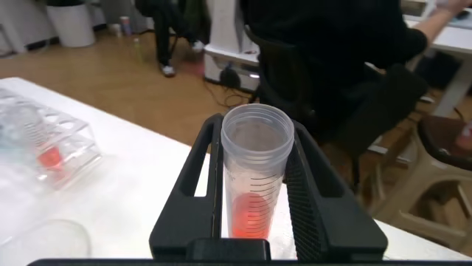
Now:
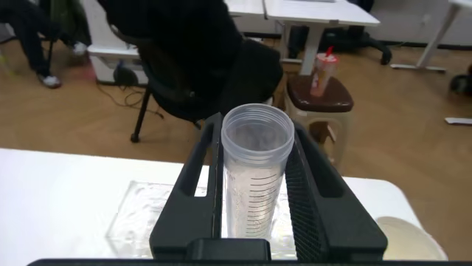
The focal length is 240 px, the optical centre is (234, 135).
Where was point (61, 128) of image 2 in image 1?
[167, 114]
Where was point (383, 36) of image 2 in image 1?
out of view
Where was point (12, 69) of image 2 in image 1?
[142, 55]
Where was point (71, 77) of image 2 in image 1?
[184, 70]
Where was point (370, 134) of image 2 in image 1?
out of view
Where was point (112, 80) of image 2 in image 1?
[218, 79]
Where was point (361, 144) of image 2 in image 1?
out of view
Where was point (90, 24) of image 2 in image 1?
[214, 26]
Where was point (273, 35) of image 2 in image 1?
hidden
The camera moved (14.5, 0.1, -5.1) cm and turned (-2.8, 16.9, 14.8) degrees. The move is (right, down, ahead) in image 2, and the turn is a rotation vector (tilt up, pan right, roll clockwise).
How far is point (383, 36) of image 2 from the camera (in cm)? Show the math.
Match in image 1: out of view, so can't triangulate
Depth ≈ 284.1 cm
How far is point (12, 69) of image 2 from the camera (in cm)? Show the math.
Match in image 1: (142, 55)
Lens distortion: small
With the camera's turn undone = (142, 55) rotated by (2.8, -16.9, -14.8) degrees = (20, 67)
Disparity in x = 20 - 12 = 8 px, too small to triangulate
Depth ≈ 212.2 cm
